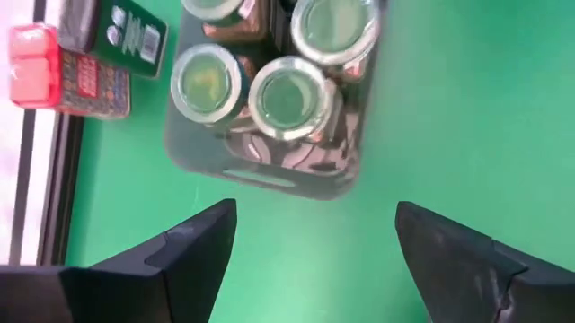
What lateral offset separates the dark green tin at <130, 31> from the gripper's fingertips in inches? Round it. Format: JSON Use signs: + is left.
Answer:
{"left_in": 6}
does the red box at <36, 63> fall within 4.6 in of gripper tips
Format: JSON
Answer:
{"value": false}
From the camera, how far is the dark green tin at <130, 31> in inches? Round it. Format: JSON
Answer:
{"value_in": 10}
